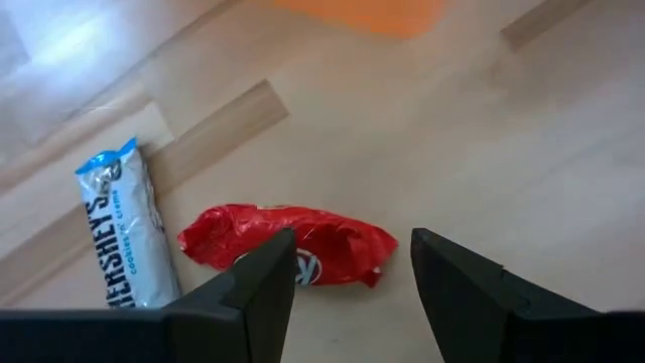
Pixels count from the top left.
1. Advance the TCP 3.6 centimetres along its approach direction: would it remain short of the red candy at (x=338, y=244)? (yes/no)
no
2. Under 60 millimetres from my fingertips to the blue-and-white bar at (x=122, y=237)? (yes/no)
no
